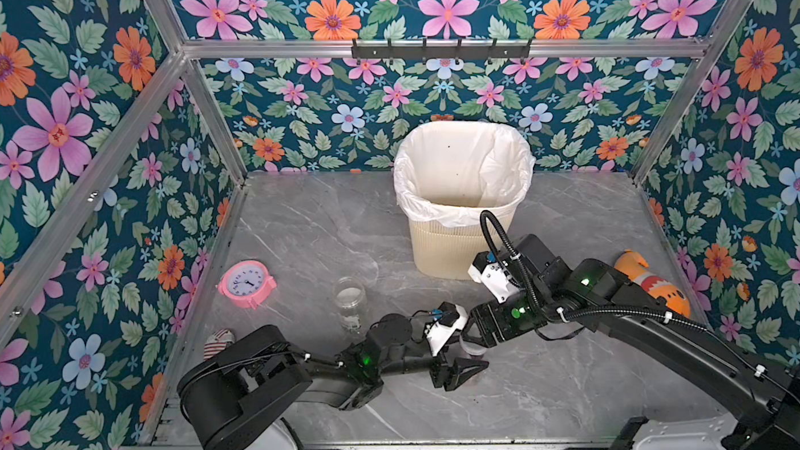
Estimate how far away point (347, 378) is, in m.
0.607
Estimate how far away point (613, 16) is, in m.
0.908
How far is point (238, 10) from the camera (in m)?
0.890
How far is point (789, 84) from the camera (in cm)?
76.9
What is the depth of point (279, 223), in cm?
111.6
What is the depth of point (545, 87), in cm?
105.0
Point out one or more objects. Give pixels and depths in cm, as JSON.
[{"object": "white plastic bin liner", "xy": [460, 173], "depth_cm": 98.4}, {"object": "black hook rail", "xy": [358, 51], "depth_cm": 93.0}]
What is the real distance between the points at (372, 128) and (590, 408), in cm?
83.6
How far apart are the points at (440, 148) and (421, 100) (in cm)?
19.7
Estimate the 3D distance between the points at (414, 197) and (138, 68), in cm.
61.3
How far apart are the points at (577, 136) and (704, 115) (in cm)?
29.1
